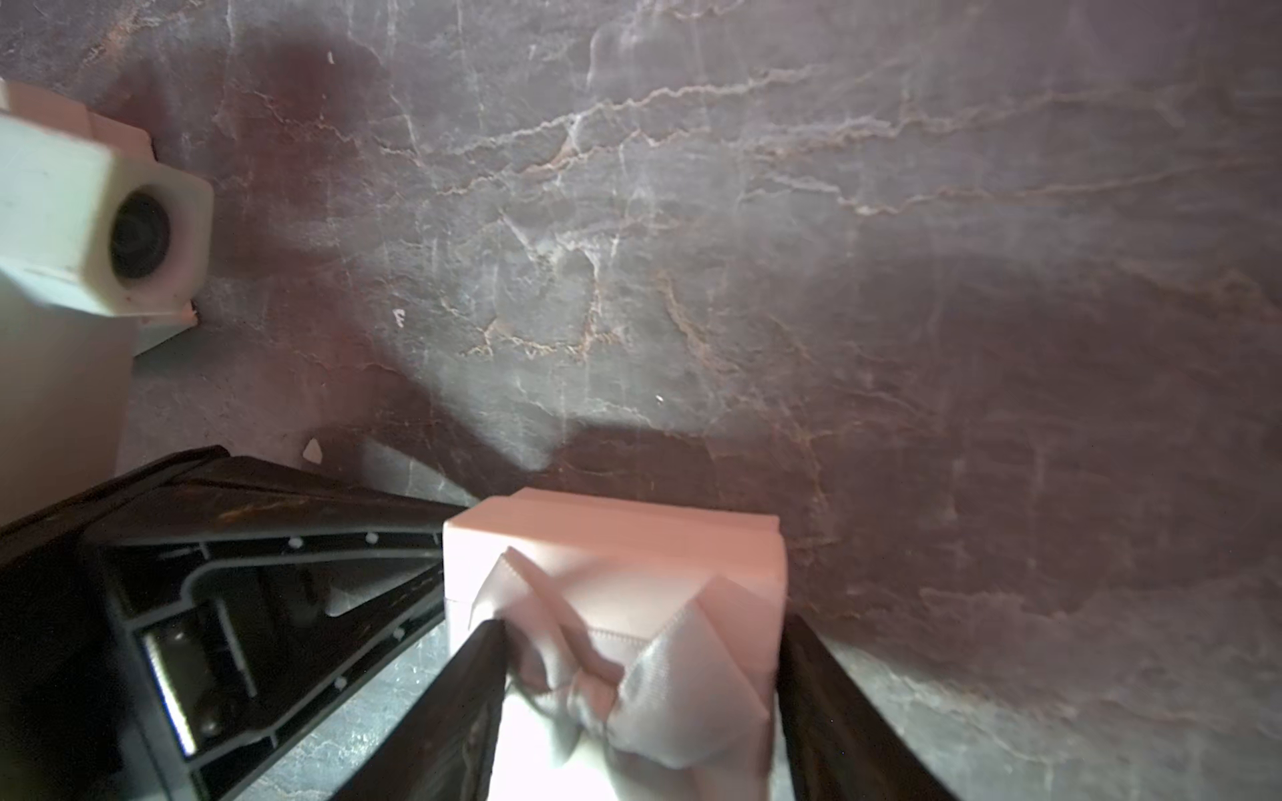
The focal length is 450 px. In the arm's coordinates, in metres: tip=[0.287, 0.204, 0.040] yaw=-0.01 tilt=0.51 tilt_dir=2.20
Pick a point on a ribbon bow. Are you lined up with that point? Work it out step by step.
Ribbon bow: pixel (652, 667)
Where the gripper would land: (635, 648)
Offset right in the picture ≈ 0.007 m
Offset up in the picture ≈ 0.005 m, after correcting for the viewing angle (in raw pixels, the point is below the landing spot)
Picture right, in the arm's axes = (cos(yaw), sin(yaw)) = (cos(-0.01), sin(-0.01)) = (1.000, -0.010)
Picture up, in the arm's axes = (-sin(yaw), cos(yaw)) = (0.010, 1.000)
Move = offset right * picture right + offset up * picture up = 0.007 * (1.000, -0.010) + 0.005 * (0.010, 1.000) = (0.007, 0.005) m
Target = tip + move = (0.287, 0.204) + (0.007, 0.005) = (0.294, 0.209) m
Length of the move = sqrt(0.007^2 + 0.005^2) = 0.009 m
Lined up (within 0.02 m)? 0.009 < 0.02, so yes
